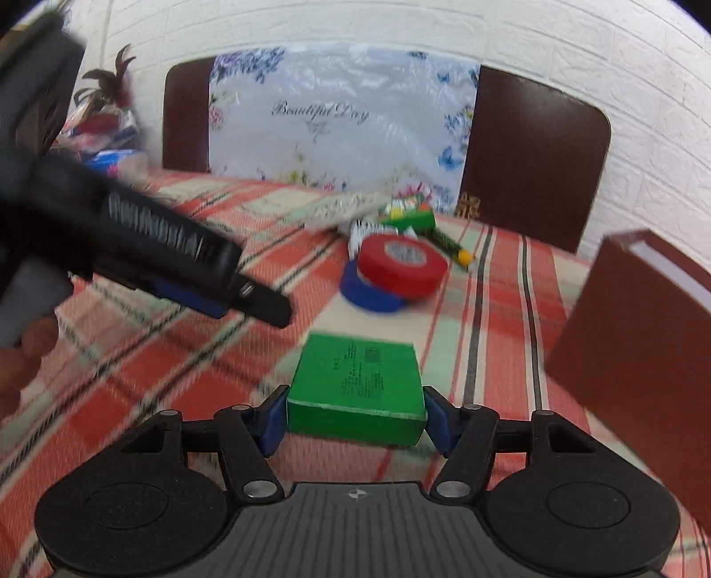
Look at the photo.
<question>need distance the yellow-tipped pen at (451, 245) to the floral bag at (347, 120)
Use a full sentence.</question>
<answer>The actual distance between the yellow-tipped pen and the floral bag is close to 0.286 m.</answer>
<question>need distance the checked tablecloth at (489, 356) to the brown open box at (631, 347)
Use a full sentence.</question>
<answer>The actual distance between the checked tablecloth and the brown open box at (631, 347) is close to 0.103 m.</answer>
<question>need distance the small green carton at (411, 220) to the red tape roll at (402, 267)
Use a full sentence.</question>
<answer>The actual distance between the small green carton and the red tape roll at (402, 267) is close to 0.135 m.</answer>
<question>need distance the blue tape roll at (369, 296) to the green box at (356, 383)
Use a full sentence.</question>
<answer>The actual distance between the blue tape roll at (369, 296) and the green box at (356, 383) is close to 0.131 m.</answer>
